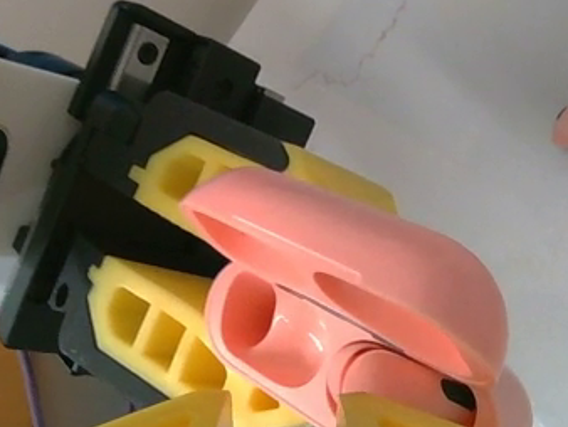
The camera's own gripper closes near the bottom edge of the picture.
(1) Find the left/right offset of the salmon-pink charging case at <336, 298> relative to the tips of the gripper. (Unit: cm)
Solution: 0.8 cm to the right
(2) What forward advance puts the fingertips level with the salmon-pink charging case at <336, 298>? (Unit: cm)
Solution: 1.5 cm
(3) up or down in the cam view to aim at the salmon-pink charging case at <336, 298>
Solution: up
